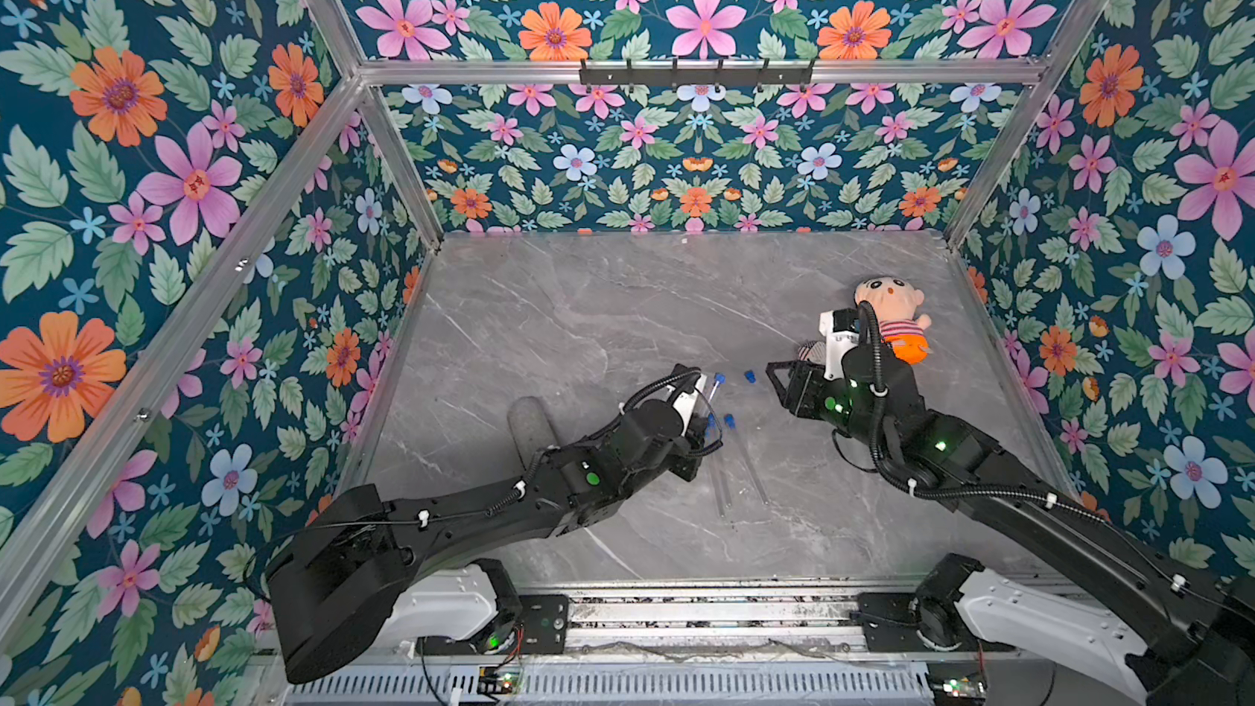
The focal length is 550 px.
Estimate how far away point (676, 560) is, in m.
0.812
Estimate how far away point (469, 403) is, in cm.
97.2
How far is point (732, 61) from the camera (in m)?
0.949
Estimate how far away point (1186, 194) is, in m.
0.722
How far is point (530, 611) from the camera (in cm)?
76.1
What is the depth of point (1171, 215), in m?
0.742
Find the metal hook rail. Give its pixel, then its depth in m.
(630, 77), 0.942 m
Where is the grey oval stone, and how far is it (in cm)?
(531, 427), 91.0 cm
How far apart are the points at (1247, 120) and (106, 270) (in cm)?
126.6
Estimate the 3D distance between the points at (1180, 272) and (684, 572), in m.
0.796
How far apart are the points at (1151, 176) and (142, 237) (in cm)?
126.8
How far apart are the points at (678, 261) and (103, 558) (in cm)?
92.7
